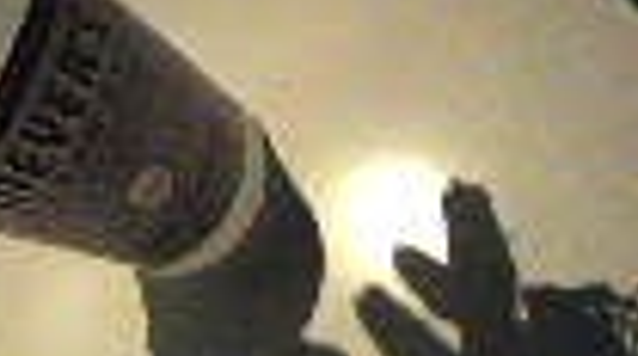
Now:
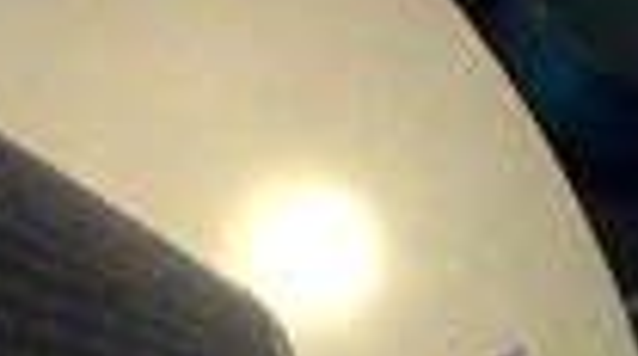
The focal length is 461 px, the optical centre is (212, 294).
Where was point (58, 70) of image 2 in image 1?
out of view
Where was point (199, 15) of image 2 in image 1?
out of view
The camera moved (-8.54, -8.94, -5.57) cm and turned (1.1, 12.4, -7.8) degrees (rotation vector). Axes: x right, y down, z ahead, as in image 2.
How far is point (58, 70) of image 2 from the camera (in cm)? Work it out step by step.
Same point in image 1: out of view, so can't triangulate
Depth: about 36.5 cm
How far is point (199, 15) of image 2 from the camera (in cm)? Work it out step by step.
Same point in image 1: out of view, so can't triangulate
Depth: about 32.9 cm
